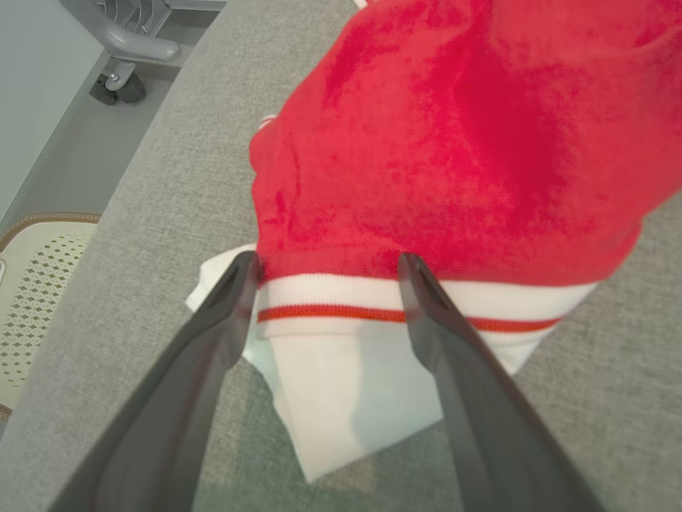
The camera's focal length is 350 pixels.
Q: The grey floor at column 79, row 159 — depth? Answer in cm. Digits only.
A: 62.8
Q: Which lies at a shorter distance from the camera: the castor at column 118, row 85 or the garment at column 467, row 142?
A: garment
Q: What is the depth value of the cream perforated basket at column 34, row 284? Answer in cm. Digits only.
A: 46.9
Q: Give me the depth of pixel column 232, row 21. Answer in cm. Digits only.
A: 18.4
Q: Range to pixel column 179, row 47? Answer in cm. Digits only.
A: 58.0
